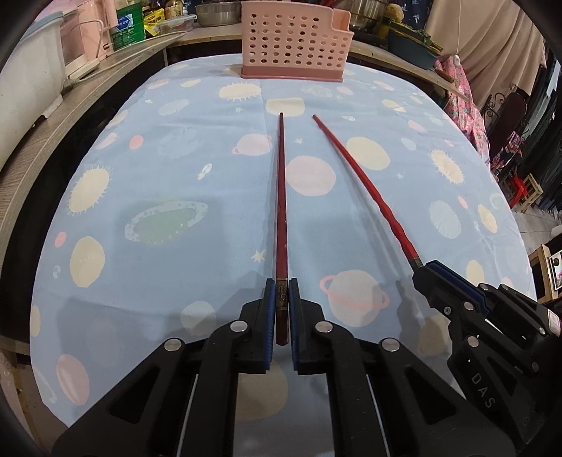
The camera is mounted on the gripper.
<question>For this image, is the camera closer to the pink perforated utensil basket at 295,44 or not, when compared with the surface at 359,76?</question>
<answer>Yes.</answer>
<question>Is the surface at 199,350 at a shallower depth than the dark red chopstick at 281,196?</question>
<answer>Yes.</answer>
<question>How far does the camera sit from the bright red chopstick at 381,203 (centimetres)?</question>
<answer>17.2 centimetres.</answer>
<question>Would you say the surface at 261,223 sits under 21 centimetres away from the camera?</question>
<answer>Yes.</answer>
<question>The surface at 273,50 nearer to the lens than the surface at 141,281?</question>
<answer>No.</answer>
